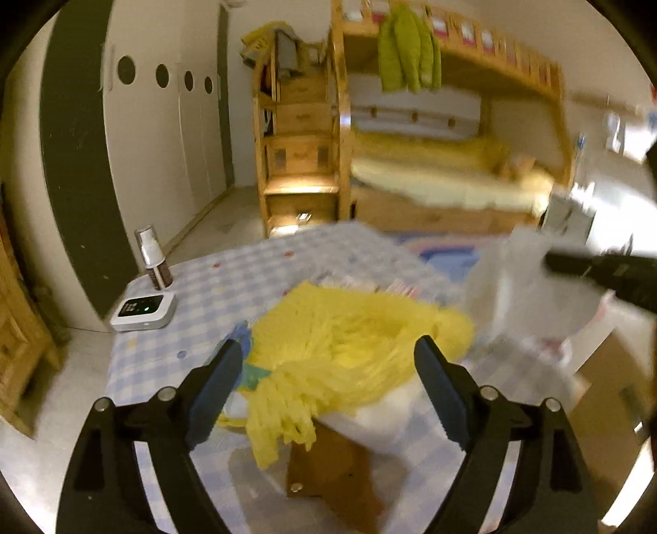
Can you see whether the spot at pixel x=343, y=145 or the spot at pixel x=378, y=90 is farther from the camera? spot at pixel x=378, y=90
what is distance of the spot at pixel x=160, y=355 to the camera
Use millimeters. Digits only. 213
For this image, determine the depth of the spot at pixel x=455, y=98. Use millimeters. Digits only. 2048
Is the spot at pixel x=200, y=409 nearer than 100mm to the camera or not? yes
From the camera, how far is the spot at pixel x=324, y=332 in millimeters? Digits only. 160
How far would I have to move to get from the spot at pixel x=378, y=90 to the spot at pixel x=200, y=409 in a straight line in millimeters? Digits only. 2851
